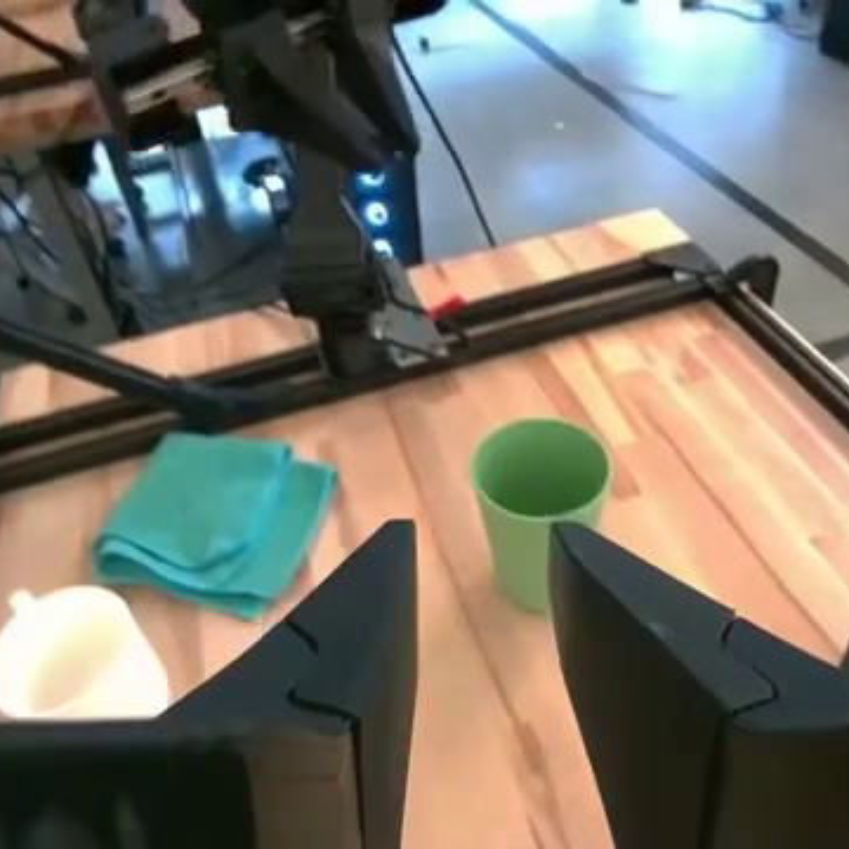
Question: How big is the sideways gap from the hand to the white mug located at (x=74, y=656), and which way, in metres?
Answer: Taken left-right from the claw, the white mug located at (x=74, y=656) is located 0.232 metres to the left.

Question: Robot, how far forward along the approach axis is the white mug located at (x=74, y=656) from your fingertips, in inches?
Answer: Projected onto the approach axis, the distance from the fingertips to the white mug located at (x=74, y=656) comes to 11.7 inches.

